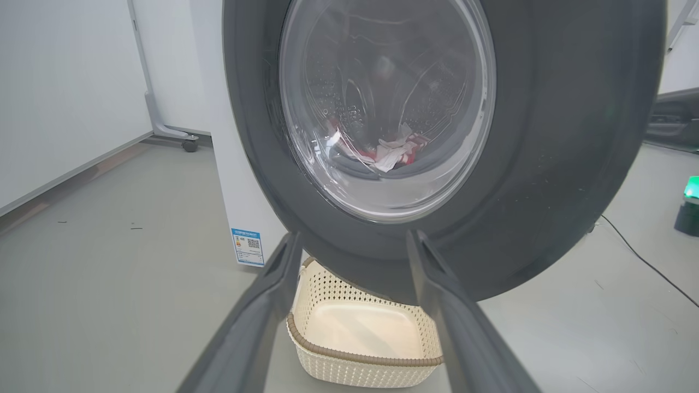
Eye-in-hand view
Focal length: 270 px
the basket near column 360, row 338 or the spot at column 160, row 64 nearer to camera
basket near column 360, row 338
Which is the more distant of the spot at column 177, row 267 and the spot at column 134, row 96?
spot at column 134, row 96
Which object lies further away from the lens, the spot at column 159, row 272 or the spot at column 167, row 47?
spot at column 167, row 47
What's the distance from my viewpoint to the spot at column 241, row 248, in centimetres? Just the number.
55.2
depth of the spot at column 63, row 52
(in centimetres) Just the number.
61.6
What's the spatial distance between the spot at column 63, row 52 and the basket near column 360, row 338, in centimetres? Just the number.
98.2
